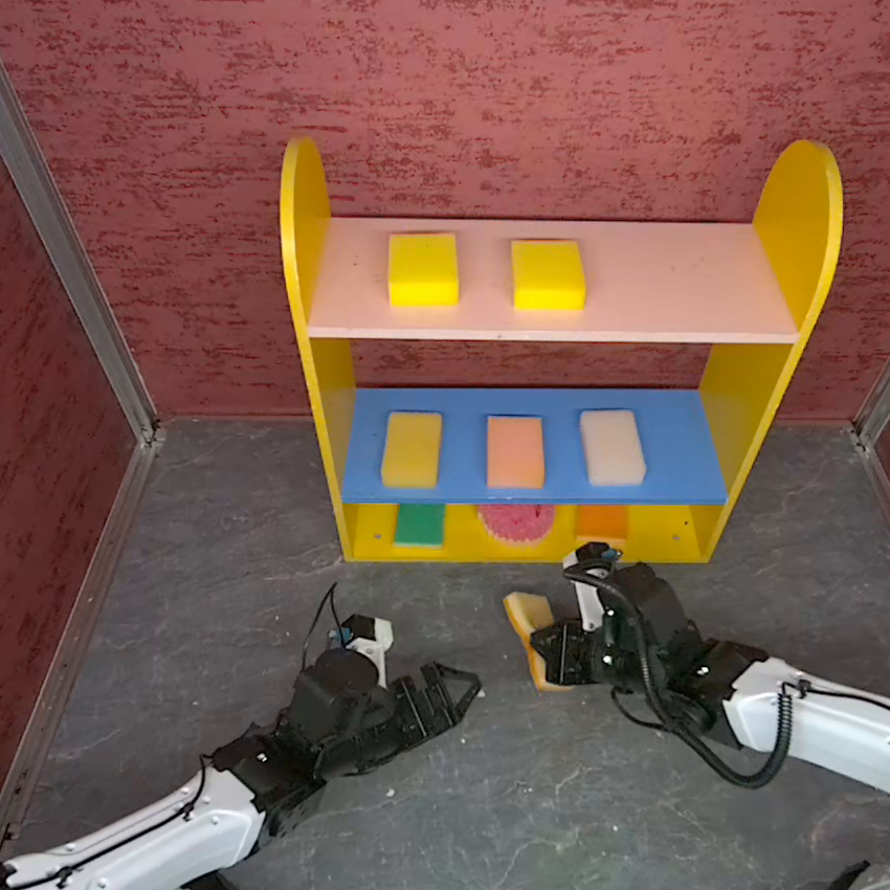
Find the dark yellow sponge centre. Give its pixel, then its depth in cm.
(412, 454), 98.0 cm
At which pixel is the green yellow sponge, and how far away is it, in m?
(419, 525), 1.071 m
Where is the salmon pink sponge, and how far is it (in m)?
(515, 444), 0.983 m
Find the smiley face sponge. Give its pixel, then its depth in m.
(510, 525), 1.048 m
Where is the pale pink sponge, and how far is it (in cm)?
(614, 445), 99.1 cm
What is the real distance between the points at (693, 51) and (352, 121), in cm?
39.2
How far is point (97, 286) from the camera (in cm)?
107.2
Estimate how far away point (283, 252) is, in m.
0.697
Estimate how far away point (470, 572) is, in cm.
106.0
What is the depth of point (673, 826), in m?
0.844
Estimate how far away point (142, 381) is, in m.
1.212
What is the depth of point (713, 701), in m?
0.617
